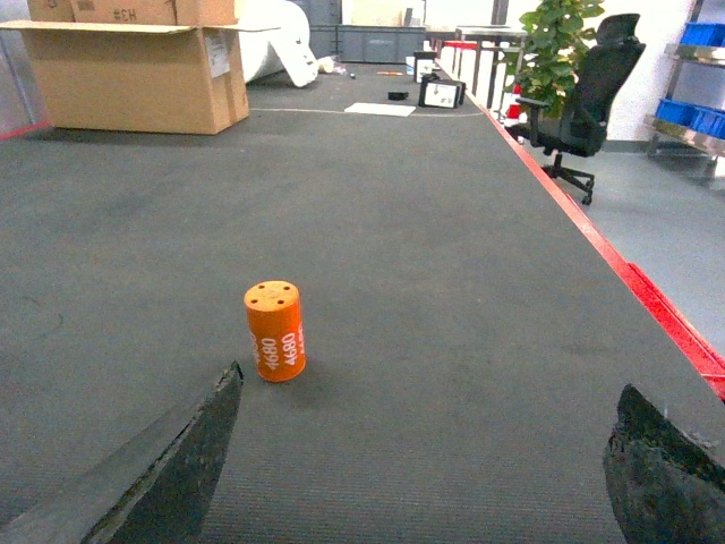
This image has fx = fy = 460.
estimated depth of the orange cap (mm) = 376
width across the orange cap (mm) = 43
the orange cap estimated length (mm) = 89
